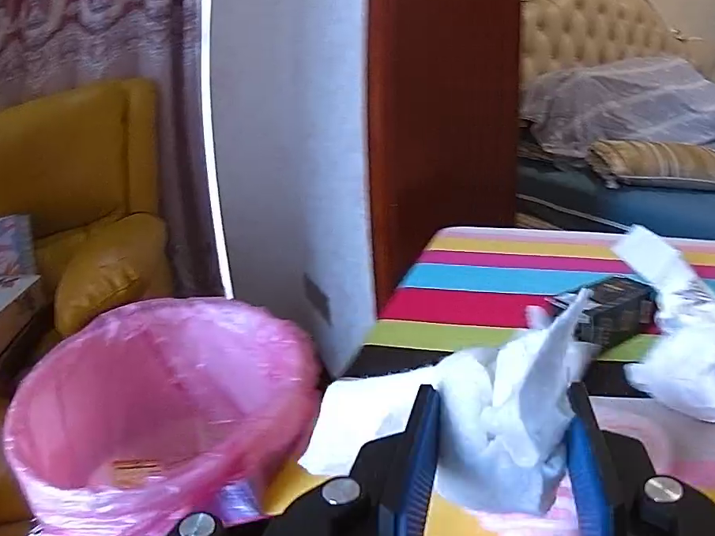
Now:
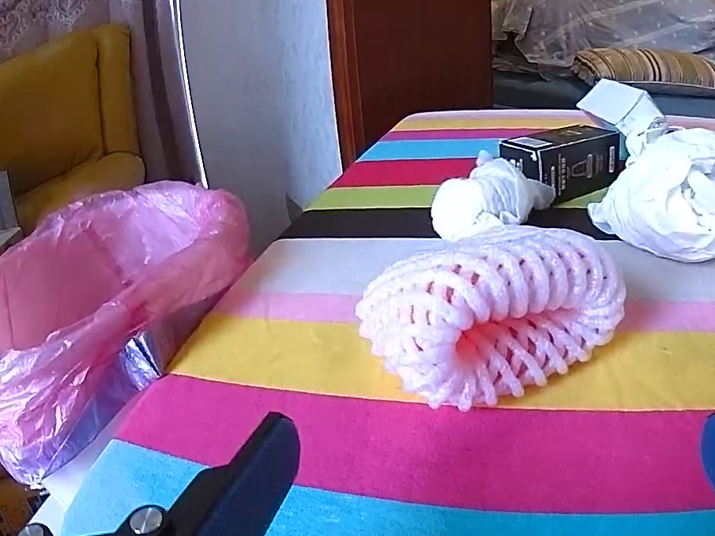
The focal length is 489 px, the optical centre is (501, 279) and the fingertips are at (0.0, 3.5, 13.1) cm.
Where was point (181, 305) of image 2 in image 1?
[272, 449]
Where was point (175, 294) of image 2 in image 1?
[268, 442]
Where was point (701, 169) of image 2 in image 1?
out of view
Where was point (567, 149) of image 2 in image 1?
[612, 310]
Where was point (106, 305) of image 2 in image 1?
[207, 452]
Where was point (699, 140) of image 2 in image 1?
out of view
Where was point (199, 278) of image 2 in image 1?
[286, 424]
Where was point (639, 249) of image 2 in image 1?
[671, 410]
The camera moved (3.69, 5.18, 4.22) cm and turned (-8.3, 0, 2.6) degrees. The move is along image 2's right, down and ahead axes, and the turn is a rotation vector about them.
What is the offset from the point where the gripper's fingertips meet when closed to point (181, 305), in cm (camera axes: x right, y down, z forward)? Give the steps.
In image 1: (272, 449)
Lens distortion: too large to triangulate
Depth by eye: about 20.4 cm
Right of the camera: about -15.8 cm
Down from the camera: about 1.2 cm
From the fingertips = (right, down, depth) - fingertips = (-15.8, 1.2, 20.4) - (0.0, 3.5, 13.1) = (-15.8, -2.3, 7.3) cm
Between the fingers? no
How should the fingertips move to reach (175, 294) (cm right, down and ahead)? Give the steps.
In image 1: (268, 442)
Lens distortion: too large to triangulate
Depth by eye: about 20.0 cm
Right of the camera: about -15.9 cm
Down from the camera: about 0.7 cm
From the fingertips = (right, down, depth) - fingertips = (-15.9, 0.7, 20.0) - (0.0, 3.5, 13.1) = (-15.9, -2.8, 6.9) cm
Between the fingers? no
